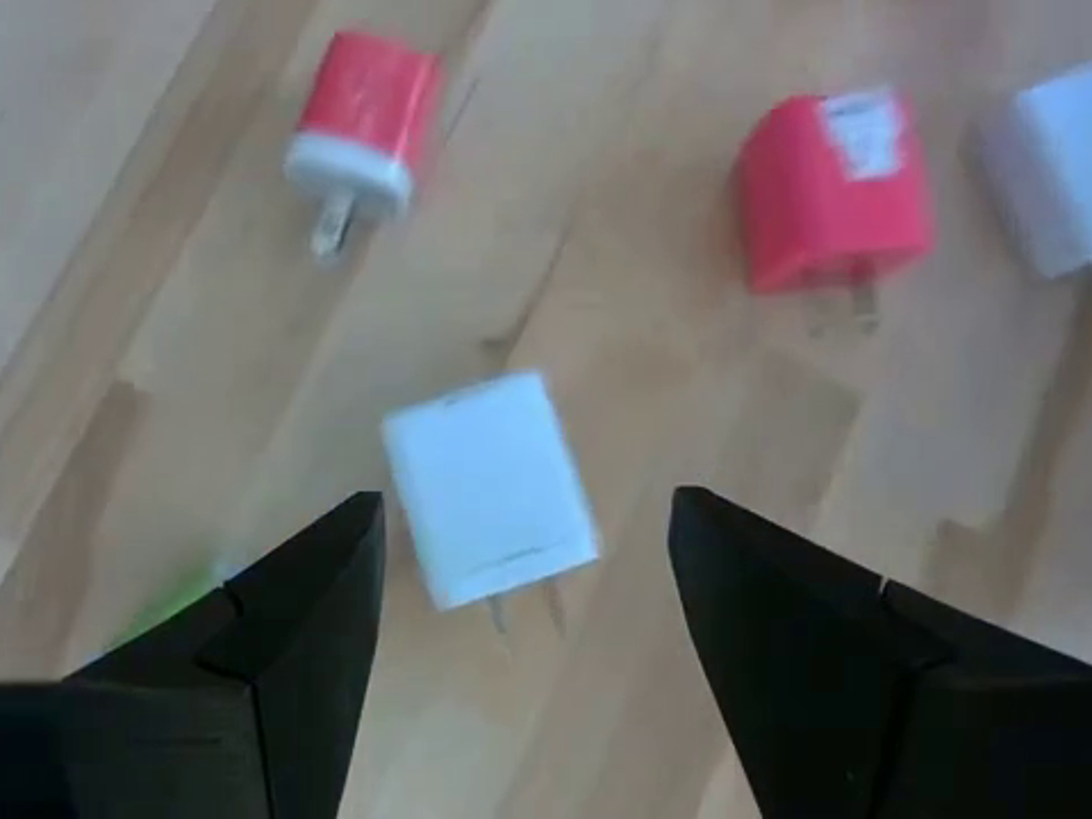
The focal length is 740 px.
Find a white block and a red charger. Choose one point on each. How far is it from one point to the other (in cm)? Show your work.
White block: at (492, 497), depth: about 16.0 cm
Red charger: at (831, 162), depth: about 16.6 cm
Difference across the image: about 10.7 cm
Depth difference = 16.6 - 16.0 = 0.6 cm
Total distance = sqrt(difference across the image^2 + depth difference^2) = sqrt(10.7^2 + 0.6^2) = 10.7 cm
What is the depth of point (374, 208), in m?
0.183
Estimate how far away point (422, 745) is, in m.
0.179
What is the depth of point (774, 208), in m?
0.177
